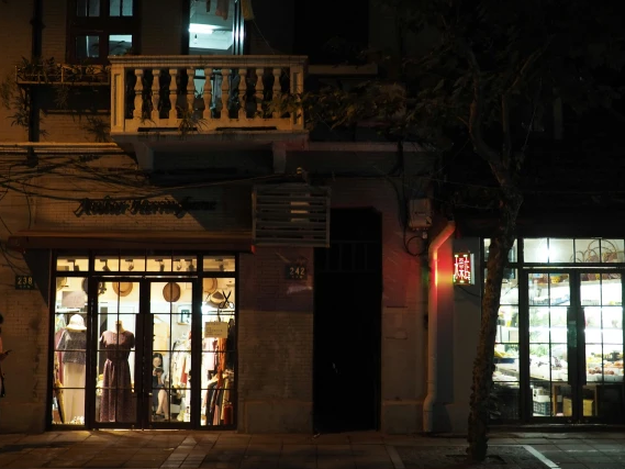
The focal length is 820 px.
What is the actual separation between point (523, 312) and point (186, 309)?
531cm

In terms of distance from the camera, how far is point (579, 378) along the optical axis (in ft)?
42.6

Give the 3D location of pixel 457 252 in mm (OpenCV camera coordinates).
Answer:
(2230, 270, 12580)

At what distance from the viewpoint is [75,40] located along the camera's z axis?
12.6 metres

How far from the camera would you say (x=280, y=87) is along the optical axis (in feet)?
38.3

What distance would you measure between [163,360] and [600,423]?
22.7ft

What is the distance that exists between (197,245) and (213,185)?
104 cm

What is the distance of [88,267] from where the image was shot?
1255 cm

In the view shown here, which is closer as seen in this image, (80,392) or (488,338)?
(488,338)

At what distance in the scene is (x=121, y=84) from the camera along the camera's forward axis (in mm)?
11576

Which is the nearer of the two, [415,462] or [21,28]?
[415,462]

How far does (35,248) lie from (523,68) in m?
7.23

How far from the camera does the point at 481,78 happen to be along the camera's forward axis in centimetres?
1014

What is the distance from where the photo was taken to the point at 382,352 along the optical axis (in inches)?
491

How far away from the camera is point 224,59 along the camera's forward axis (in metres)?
11.7

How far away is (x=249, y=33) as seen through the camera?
1268cm

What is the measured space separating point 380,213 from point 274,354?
2.69 m

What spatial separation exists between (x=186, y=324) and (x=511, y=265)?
5202 millimetres

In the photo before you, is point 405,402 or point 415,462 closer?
point 415,462

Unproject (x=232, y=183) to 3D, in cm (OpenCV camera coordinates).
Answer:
(-121, -76, 1234)

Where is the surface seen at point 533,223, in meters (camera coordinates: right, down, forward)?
(3.26, -0.16, 12.09)
